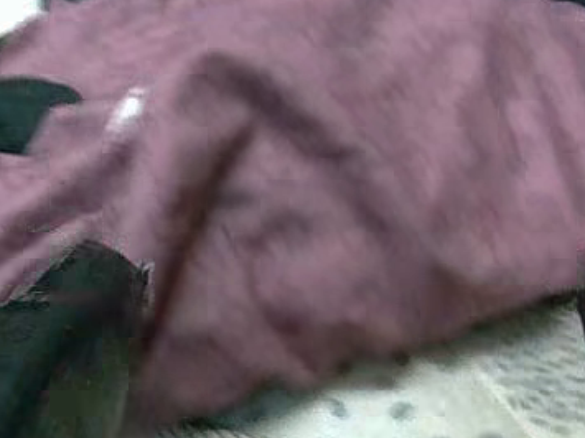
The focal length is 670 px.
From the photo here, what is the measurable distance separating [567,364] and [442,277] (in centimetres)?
7.0

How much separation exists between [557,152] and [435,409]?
0.105 m

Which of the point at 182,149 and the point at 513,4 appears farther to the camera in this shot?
the point at 513,4

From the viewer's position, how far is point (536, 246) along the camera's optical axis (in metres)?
0.233

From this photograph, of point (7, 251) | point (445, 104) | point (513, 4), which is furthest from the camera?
point (513, 4)

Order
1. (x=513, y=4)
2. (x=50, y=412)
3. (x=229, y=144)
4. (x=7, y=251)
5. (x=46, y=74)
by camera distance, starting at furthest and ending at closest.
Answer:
(x=46, y=74)
(x=513, y=4)
(x=229, y=144)
(x=7, y=251)
(x=50, y=412)

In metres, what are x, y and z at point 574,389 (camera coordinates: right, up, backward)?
(0.102, -0.062, -0.238)

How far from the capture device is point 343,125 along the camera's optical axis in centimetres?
20.7

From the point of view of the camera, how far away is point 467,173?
22.8 centimetres

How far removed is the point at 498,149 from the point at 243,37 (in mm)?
99

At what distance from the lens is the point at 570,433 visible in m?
0.226

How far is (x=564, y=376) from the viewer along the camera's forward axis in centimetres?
24.2

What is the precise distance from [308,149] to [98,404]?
0.442ft

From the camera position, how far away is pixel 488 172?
0.233 m

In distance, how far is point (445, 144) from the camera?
0.746ft

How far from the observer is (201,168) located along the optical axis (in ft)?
0.627

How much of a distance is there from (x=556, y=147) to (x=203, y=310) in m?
0.146

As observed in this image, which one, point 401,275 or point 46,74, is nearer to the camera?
point 401,275

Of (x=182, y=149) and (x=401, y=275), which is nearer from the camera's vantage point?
(x=182, y=149)

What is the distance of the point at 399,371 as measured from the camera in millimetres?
241

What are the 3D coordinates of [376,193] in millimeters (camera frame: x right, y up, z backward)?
(26, 8, -209)

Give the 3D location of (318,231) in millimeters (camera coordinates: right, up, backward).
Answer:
(8, -4, -208)

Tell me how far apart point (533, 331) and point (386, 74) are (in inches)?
4.46
